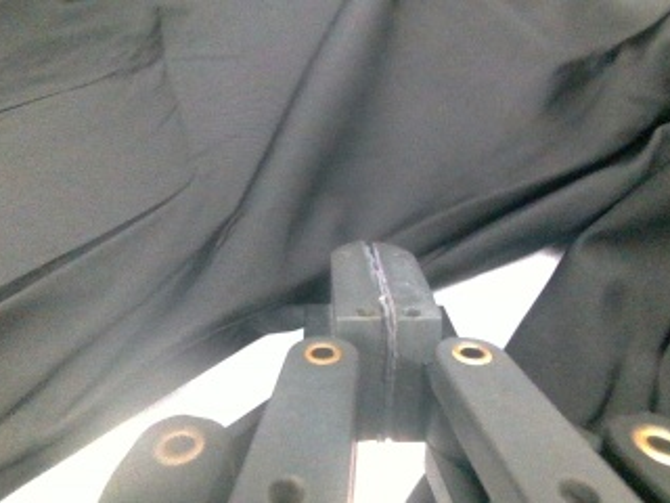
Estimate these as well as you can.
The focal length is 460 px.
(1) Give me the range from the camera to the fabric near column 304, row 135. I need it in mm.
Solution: Its depth is about 176 millimetres.
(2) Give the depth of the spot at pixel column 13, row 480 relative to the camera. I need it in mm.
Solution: It's 134 millimetres away.
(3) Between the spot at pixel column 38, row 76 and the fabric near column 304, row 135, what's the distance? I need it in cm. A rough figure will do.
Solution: It comes to 11 centimetres.
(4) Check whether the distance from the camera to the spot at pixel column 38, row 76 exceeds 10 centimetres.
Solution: yes
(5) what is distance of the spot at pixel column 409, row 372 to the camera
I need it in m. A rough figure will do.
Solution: It's 0.08 metres away.
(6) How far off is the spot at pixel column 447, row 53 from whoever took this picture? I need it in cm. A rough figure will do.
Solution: Roughly 16 centimetres from the viewpoint.
